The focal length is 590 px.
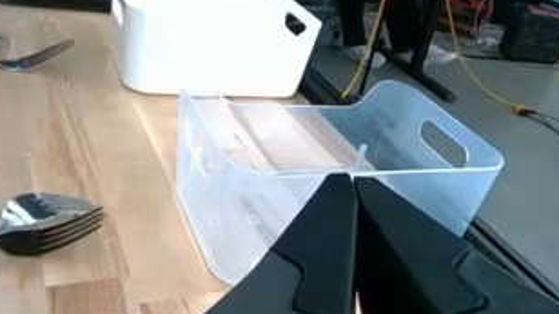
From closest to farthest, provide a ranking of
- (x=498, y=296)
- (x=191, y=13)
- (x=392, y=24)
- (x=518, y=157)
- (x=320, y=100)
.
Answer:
(x=498, y=296) < (x=320, y=100) < (x=191, y=13) < (x=518, y=157) < (x=392, y=24)

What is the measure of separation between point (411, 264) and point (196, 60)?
0.49 meters

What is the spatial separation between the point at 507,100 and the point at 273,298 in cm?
366.2

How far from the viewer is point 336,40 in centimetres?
362.6

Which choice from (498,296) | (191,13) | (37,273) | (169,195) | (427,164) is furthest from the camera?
(191,13)

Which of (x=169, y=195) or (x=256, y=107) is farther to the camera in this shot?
(x=256, y=107)

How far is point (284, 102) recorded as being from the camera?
60.3 cm

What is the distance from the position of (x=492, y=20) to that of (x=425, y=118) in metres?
4.57

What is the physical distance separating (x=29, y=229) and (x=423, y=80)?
128.34 inches

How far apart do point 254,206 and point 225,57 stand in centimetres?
25.2

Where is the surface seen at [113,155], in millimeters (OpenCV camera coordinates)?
(-123, -2, 446)

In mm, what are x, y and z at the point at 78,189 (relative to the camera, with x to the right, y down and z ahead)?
(-133, 21, 402)

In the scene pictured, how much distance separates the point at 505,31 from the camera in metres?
4.28

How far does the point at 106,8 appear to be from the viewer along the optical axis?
725 mm

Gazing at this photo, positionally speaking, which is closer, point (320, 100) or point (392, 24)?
point (320, 100)

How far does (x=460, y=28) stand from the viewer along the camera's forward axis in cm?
424.8

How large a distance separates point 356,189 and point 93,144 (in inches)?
15.22

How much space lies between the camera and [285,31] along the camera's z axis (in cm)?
65.4

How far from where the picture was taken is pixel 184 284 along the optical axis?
0.35 meters

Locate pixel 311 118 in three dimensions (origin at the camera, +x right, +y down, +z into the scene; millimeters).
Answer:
(29, -35, 529)

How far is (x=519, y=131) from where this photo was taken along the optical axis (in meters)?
3.07

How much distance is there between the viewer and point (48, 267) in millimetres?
334

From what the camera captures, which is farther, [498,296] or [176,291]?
[176,291]
